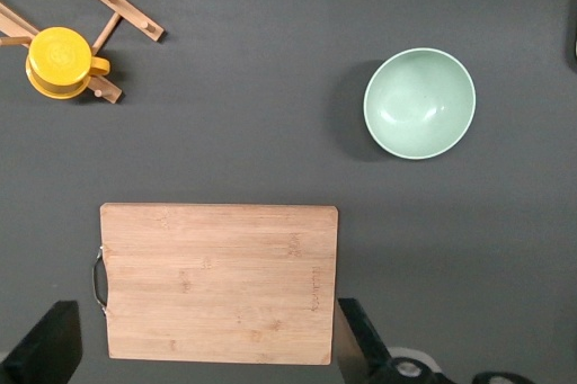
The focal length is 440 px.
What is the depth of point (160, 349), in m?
0.650
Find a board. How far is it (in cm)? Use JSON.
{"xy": [214, 282], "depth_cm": 62.5}
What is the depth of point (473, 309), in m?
0.629
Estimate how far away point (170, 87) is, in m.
0.594
